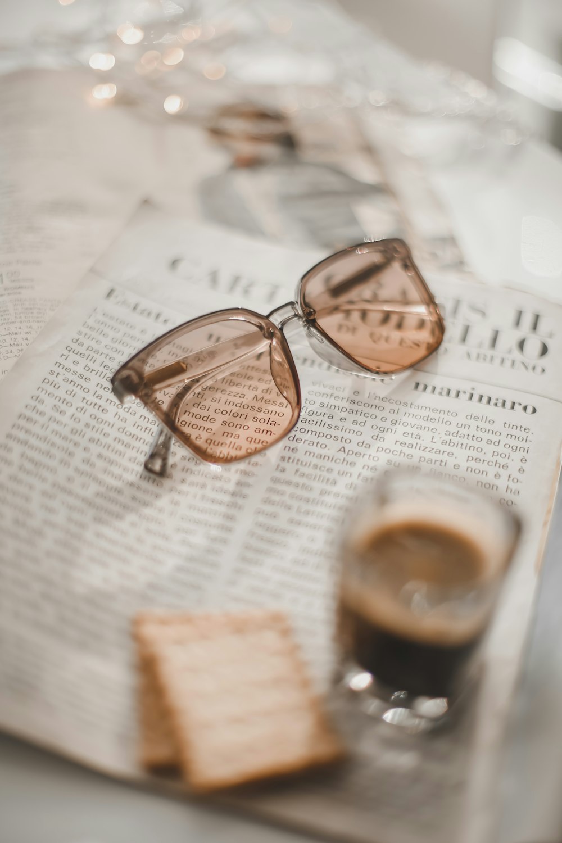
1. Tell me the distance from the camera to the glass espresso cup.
approx. 10.6 inches
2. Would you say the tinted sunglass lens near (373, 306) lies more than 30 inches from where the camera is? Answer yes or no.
no
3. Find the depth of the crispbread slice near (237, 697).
approx. 11.0 inches
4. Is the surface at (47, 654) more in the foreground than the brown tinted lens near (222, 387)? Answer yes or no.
yes
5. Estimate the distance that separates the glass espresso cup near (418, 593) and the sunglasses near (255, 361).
approx. 5.5 inches
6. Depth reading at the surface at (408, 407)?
approx. 14.3 inches
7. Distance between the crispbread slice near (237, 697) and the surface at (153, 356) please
approx. 5.6 inches
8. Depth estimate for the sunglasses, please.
approx. 14.8 inches
